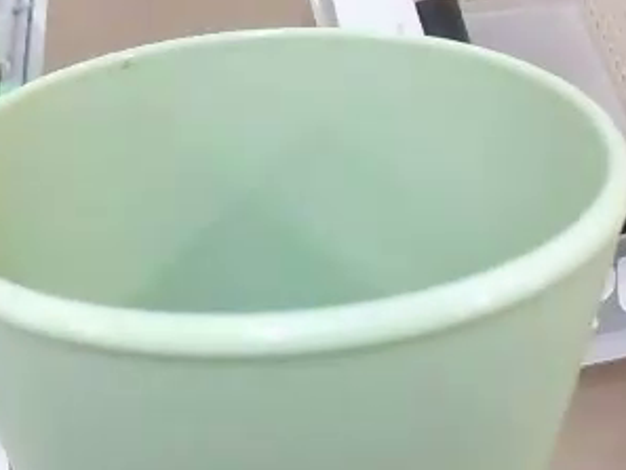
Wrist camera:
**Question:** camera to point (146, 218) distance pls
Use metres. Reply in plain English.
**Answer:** The estimated depth of point (146, 218) from the camera is 0.115 metres.

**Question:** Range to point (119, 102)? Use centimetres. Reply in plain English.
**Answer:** In this image, the depth of point (119, 102) is roughly 10.6 centimetres.

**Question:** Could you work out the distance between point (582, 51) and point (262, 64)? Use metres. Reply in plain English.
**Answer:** The Euclidean distance from point (582, 51) to point (262, 64) measures 0.452 metres.

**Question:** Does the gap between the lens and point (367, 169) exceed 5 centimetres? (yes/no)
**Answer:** Yes.

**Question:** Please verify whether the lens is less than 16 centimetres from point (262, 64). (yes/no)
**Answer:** Yes.

